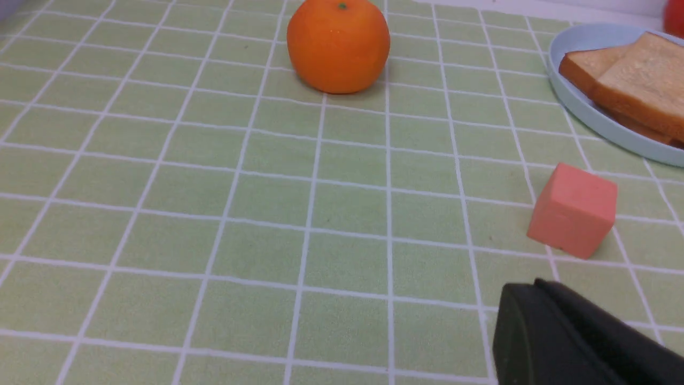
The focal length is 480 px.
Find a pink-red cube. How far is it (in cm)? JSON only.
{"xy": [574, 210], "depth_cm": 25.8}
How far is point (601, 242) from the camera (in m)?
0.289
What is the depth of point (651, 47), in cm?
38.9
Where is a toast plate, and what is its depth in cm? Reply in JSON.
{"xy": [574, 101], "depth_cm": 36.7}
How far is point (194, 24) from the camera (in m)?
0.410
